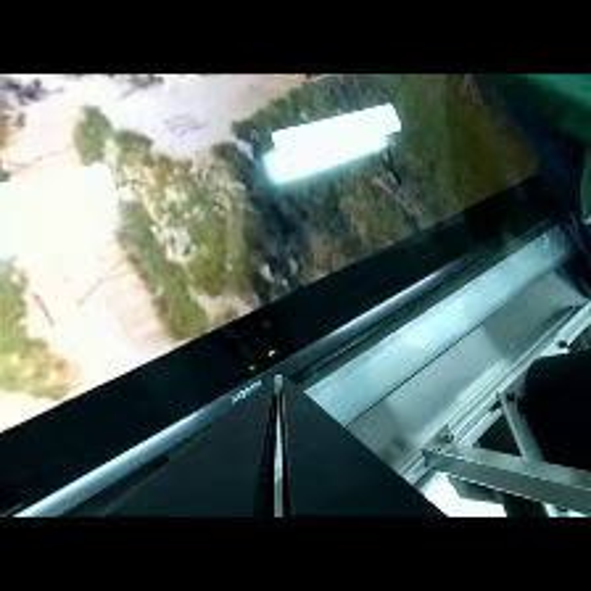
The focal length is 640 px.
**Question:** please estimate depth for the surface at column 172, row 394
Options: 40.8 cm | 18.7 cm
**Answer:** 40.8 cm

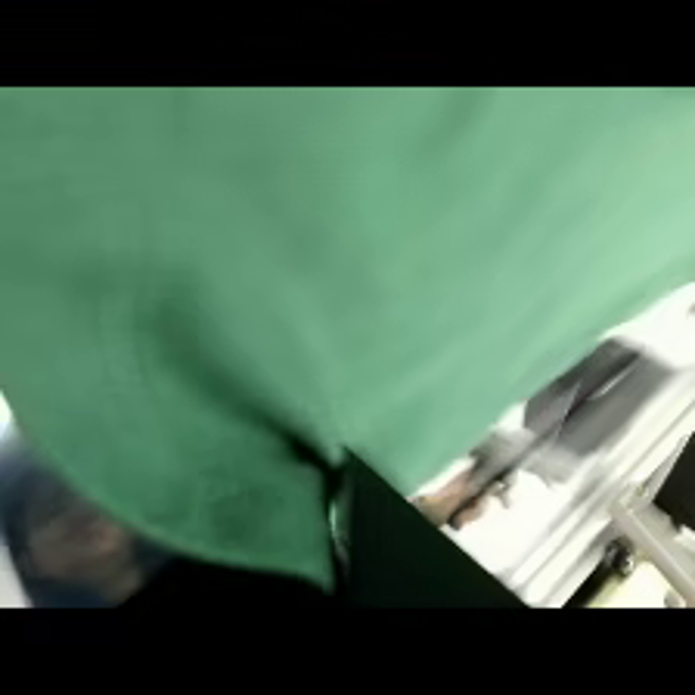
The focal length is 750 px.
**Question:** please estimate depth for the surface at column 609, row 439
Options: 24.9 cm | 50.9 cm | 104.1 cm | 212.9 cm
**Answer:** 50.9 cm

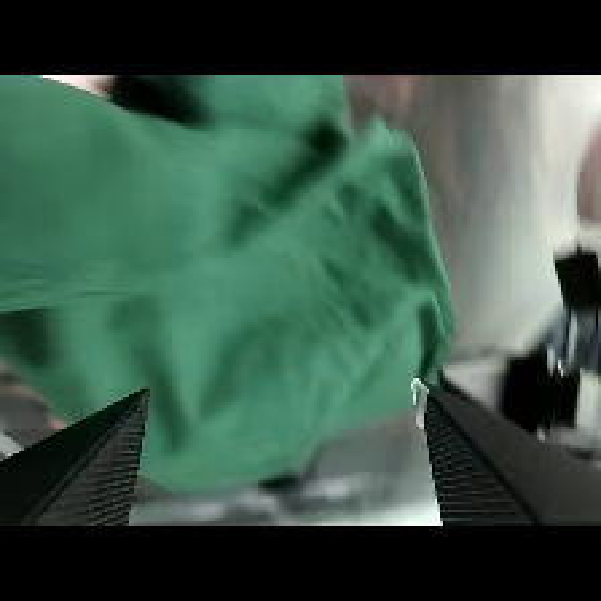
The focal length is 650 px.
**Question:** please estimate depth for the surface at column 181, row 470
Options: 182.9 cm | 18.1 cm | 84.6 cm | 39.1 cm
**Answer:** 39.1 cm

